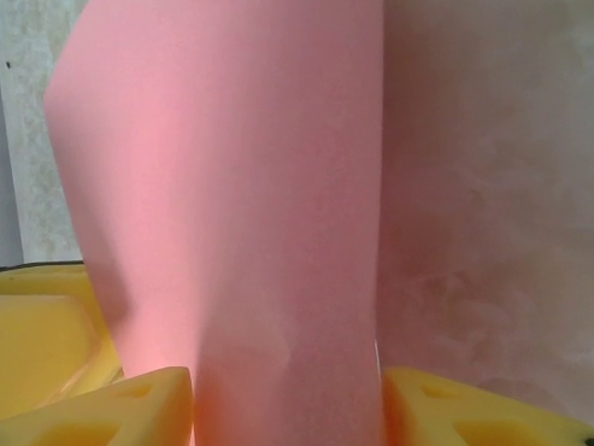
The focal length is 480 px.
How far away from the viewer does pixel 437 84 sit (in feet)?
0.468

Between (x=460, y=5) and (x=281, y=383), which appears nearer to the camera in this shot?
(x=281, y=383)

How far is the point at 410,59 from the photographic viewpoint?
0.148 m

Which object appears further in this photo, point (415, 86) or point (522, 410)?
point (415, 86)

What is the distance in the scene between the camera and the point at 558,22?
11.6 centimetres

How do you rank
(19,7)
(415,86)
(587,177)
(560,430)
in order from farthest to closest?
(19,7), (415,86), (587,177), (560,430)

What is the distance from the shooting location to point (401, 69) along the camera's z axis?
15.1 centimetres

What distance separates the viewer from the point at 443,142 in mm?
144

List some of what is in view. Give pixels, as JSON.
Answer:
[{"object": "sheet", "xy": [250, 157]}]

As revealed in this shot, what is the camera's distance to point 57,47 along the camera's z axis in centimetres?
40.4

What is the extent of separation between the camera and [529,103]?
0.124 meters

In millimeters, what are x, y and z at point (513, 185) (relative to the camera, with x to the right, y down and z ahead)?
(59, -10, 131)

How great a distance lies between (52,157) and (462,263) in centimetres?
44.3

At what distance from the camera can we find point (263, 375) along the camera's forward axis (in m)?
0.079

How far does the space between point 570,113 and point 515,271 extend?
0.146ft

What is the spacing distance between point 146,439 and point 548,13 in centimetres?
12.9

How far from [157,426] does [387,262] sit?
111 mm

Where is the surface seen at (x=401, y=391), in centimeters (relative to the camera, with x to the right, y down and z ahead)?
(1.7, 2.8, 8.0)
